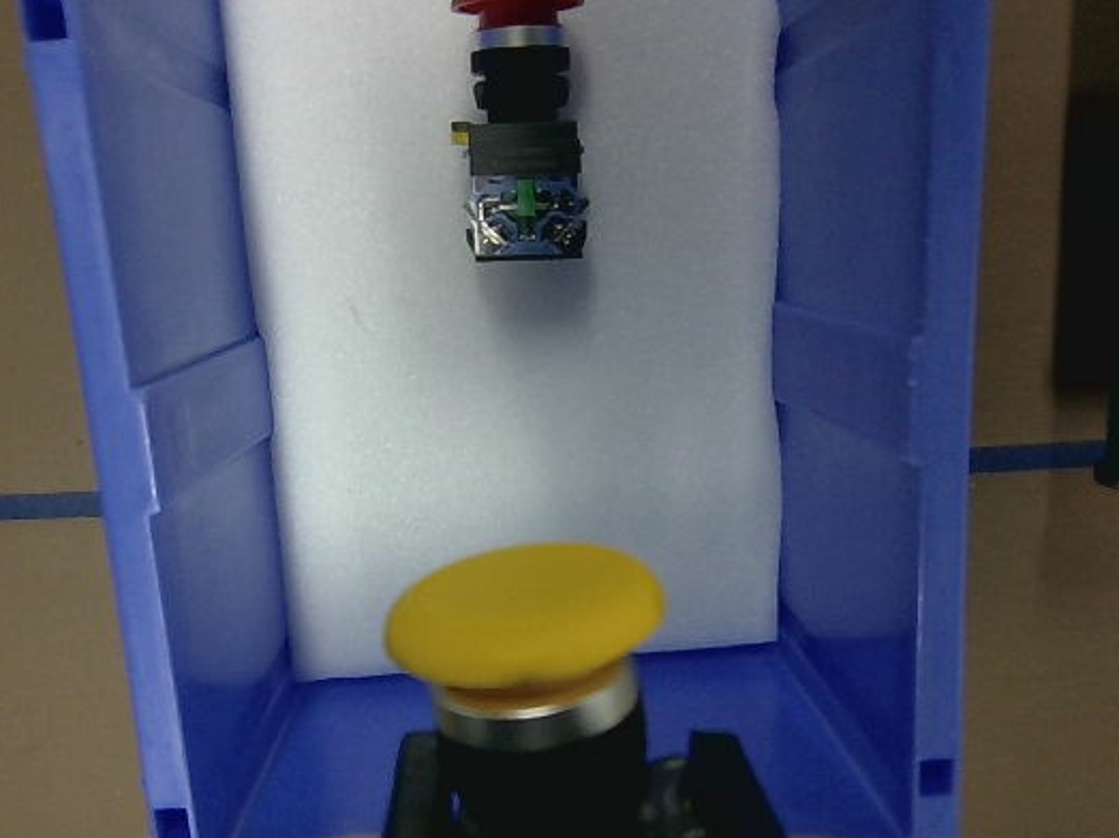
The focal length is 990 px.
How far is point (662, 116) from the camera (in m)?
0.332
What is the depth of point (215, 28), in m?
0.315
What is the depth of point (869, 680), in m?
0.277
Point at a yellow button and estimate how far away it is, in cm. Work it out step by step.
Position in the image: (535, 612)
Edge pixels: (386, 627), (662, 605)
Size in pixels = √((662 − 386)² + (627 − 605)²) = 277 px
Real size ≈ 4.3 cm
Depth = focal length × real size ÷ size in pixels = 990 × 4.3 ÷ 277 = 15.4 cm
